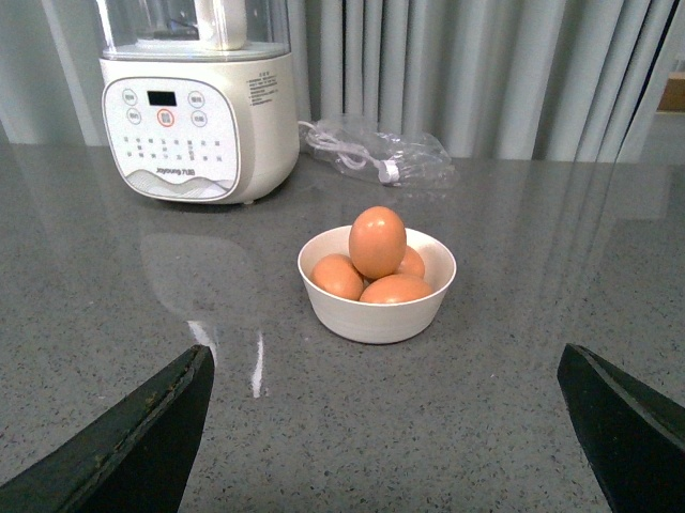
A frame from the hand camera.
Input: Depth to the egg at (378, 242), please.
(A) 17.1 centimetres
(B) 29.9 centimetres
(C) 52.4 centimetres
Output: (B)
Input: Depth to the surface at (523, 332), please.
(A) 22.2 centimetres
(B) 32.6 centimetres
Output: (B)
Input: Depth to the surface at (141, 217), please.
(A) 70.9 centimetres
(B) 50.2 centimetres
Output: (B)
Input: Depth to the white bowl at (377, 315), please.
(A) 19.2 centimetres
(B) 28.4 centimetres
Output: (B)
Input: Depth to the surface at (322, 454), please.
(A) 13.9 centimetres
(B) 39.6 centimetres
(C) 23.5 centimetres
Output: (C)
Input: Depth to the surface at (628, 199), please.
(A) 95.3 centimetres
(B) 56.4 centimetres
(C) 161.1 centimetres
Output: (B)
